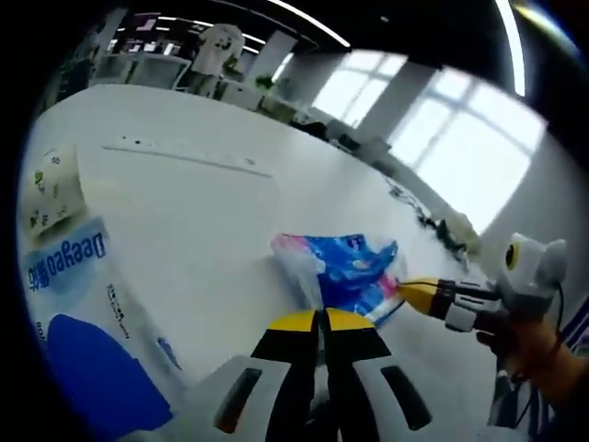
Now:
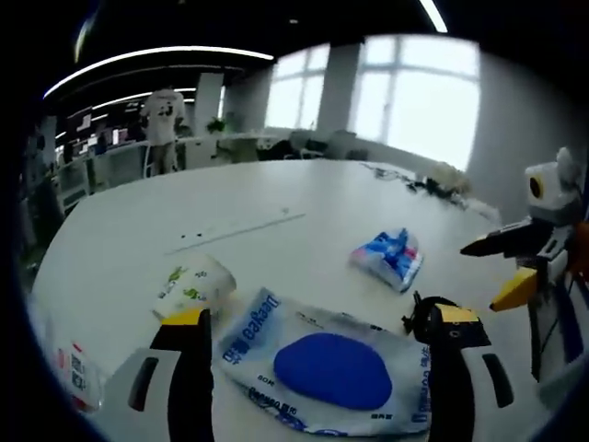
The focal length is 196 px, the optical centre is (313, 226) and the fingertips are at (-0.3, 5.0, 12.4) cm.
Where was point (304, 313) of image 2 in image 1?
[116, 293]
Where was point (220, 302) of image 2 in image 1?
[58, 208]
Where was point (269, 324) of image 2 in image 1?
[78, 274]
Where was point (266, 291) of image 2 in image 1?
[100, 226]
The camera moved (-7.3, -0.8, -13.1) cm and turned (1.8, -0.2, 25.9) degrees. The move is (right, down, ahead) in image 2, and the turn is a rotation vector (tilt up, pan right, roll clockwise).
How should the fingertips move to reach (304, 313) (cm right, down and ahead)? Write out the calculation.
In image 1: (116, 293)
Lens distortion: too large to triangulate
Depth ≈ 19.5 cm
Right of the camera ≈ -1.0 cm
Down from the camera ≈ 9.3 cm
From the fingertips = (right, down, depth) - fingertips = (-1.0, 9.3, 19.5) - (-0.3, 5.0, 12.4) = (-0.7, 4.3, 7.1) cm
Would the fingertips close on that exact spot? no
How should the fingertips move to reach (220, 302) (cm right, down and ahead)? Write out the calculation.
In image 1: (58, 208)
Lens distortion: too large to triangulate
Depth ≈ 16.9 cm
Right of the camera ≈ -9.3 cm
Down from the camera ≈ 7.5 cm
From the fingertips = (right, down, depth) - fingertips = (-9.3, 7.5, 16.9) - (-0.3, 5.0, 12.4) = (-9.0, 2.5, 4.5) cm
Would the fingertips close on that exact spot? no
